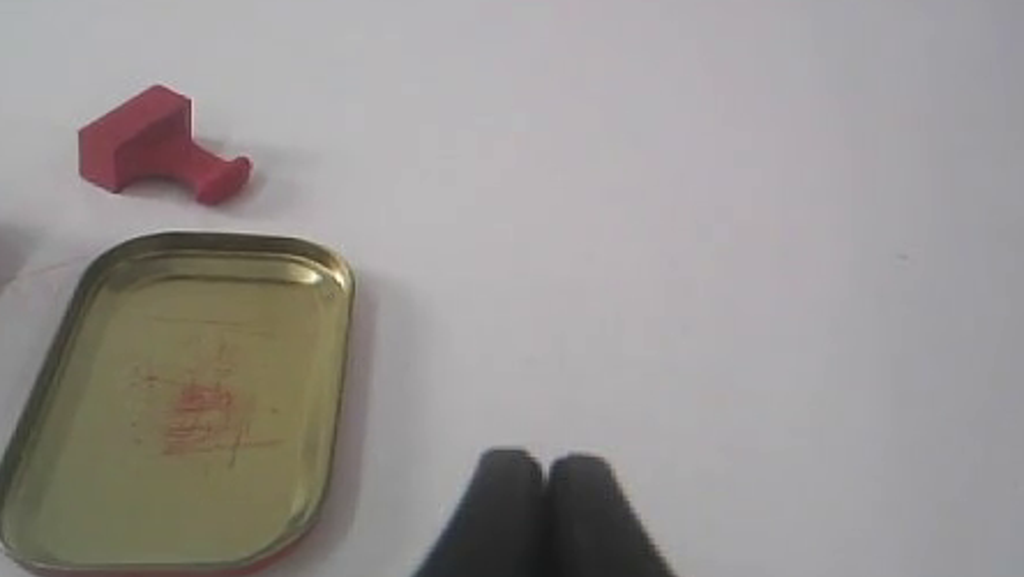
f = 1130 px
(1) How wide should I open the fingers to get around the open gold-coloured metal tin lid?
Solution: 3.6 inches wide.
